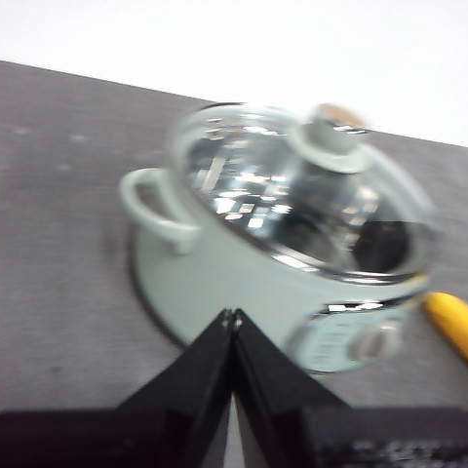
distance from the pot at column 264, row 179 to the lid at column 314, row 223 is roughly 7 centimetres
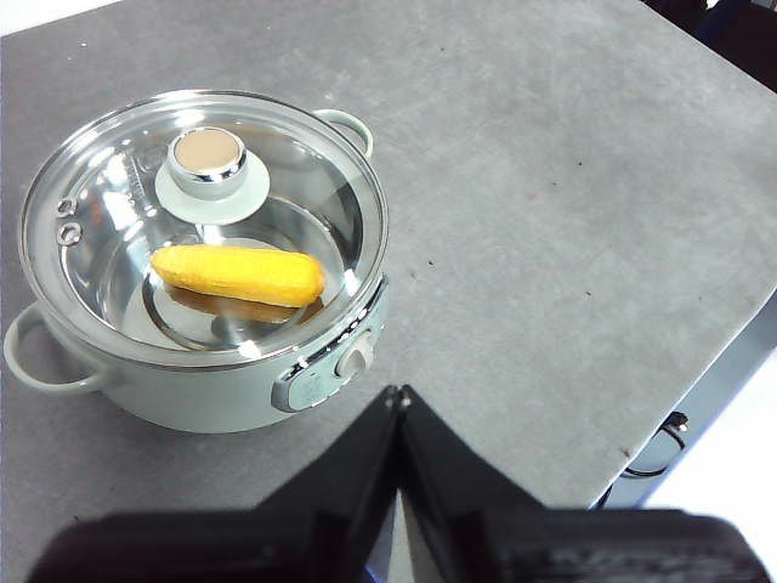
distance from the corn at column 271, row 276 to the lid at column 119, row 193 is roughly 13 centimetres
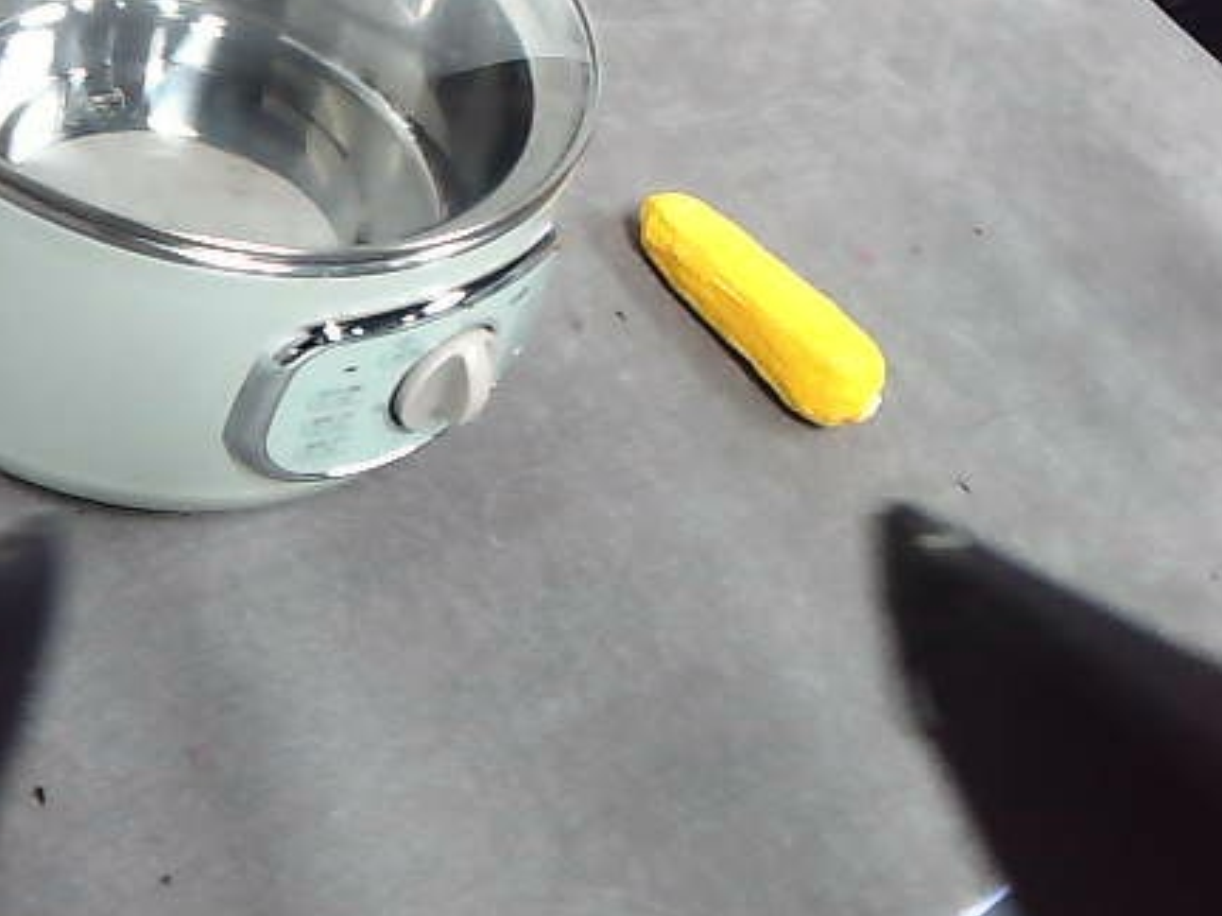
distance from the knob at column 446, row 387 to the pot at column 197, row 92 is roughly 20 centimetres
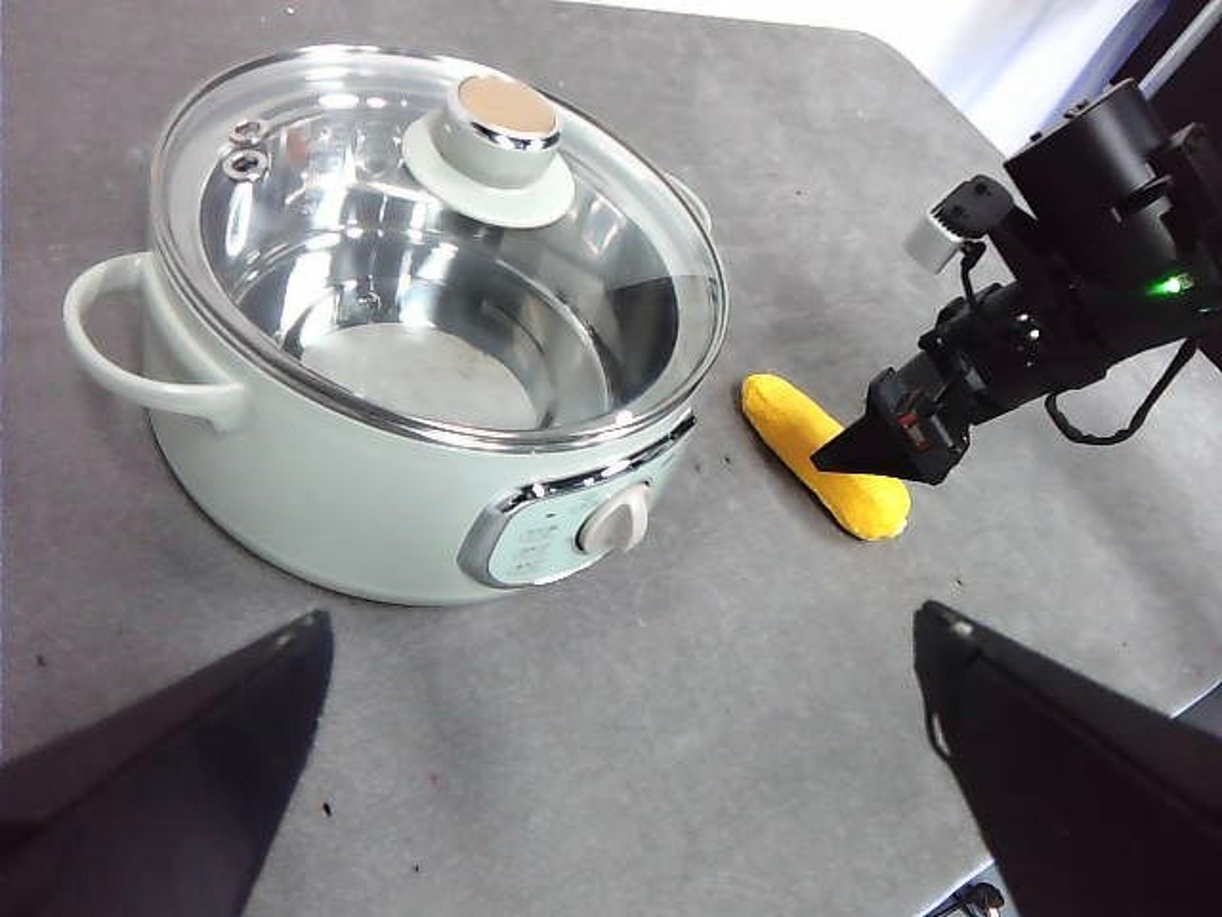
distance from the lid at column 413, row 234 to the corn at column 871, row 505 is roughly 30 centimetres
